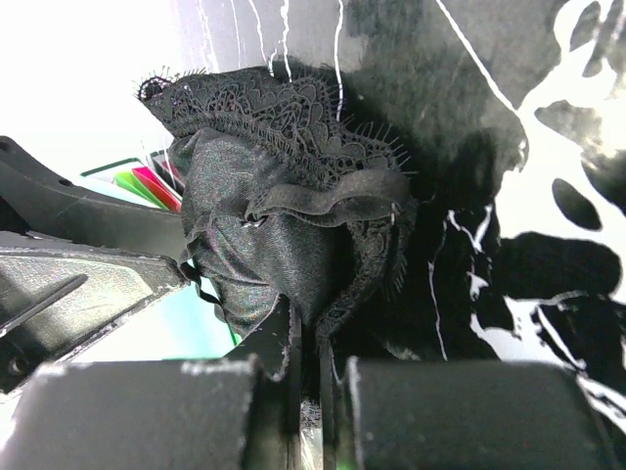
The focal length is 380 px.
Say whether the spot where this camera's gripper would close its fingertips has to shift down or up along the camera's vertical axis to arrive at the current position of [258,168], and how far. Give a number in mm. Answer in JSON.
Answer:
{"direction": "up", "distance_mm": 38}

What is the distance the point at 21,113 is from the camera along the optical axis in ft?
1.41

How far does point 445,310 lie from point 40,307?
0.15 metres

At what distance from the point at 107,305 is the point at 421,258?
12.3 centimetres

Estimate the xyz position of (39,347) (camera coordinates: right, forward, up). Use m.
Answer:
(-0.115, 0.157, -0.045)

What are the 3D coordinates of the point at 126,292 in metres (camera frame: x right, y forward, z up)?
(-0.074, 0.148, -0.021)

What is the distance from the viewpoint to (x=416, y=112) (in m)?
0.08

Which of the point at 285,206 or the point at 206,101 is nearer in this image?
the point at 285,206

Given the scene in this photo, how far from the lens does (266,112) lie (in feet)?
0.36

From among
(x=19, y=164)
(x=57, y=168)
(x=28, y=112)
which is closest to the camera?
(x=19, y=164)

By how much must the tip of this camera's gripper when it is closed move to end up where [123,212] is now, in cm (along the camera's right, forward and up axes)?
(-9.3, 3.7, 3.2)

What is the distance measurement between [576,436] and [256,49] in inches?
5.41

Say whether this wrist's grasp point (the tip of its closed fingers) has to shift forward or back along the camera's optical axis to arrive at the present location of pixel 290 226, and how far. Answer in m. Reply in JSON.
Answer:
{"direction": "back", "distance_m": 0.052}

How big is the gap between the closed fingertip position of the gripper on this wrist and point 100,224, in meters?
0.12

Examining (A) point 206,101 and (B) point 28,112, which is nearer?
(A) point 206,101

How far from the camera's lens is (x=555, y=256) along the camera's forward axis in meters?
0.07

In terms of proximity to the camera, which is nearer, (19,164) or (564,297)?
(564,297)

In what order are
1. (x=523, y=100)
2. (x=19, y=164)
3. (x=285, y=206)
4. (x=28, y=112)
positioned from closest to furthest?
(x=523, y=100), (x=285, y=206), (x=19, y=164), (x=28, y=112)

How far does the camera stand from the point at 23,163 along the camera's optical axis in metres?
0.19

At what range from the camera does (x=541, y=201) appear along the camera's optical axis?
0.07m

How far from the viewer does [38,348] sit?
15.7cm

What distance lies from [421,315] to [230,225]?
59mm

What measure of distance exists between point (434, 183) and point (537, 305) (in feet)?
0.10

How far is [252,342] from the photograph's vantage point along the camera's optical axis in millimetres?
87

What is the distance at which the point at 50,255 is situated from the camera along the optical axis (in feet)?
0.46

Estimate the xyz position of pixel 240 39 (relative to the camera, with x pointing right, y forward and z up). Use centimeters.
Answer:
(-2.8, 14.1, 7.4)

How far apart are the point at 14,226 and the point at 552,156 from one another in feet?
0.73
